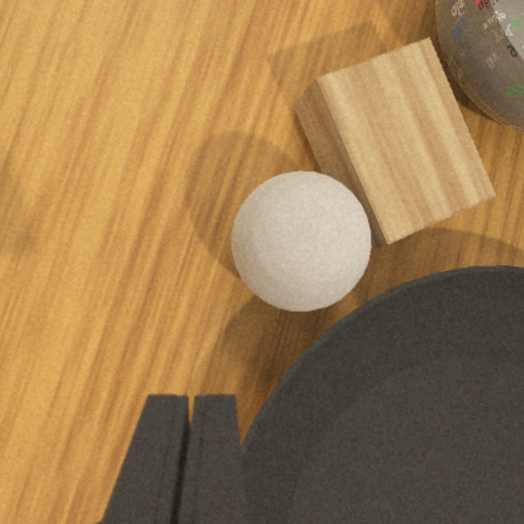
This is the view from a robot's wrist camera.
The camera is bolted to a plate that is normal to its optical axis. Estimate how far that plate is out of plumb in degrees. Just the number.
73

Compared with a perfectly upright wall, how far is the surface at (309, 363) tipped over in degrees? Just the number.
44

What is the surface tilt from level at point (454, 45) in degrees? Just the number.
74

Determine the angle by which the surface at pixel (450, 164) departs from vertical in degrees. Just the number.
90

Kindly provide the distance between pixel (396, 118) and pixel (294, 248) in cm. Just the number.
6.3

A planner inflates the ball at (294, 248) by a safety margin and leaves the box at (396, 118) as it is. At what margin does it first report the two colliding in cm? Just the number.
0.4

